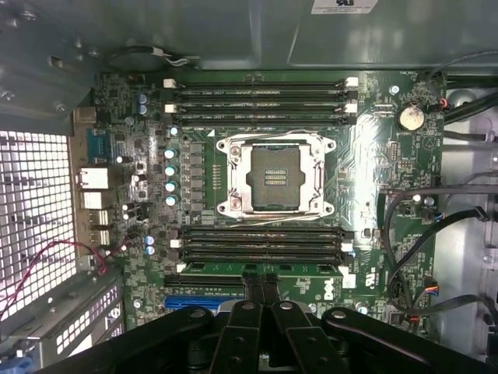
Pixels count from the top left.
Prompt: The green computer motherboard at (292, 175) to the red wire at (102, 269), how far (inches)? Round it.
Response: 7

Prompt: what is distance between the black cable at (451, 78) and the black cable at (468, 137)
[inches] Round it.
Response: 2

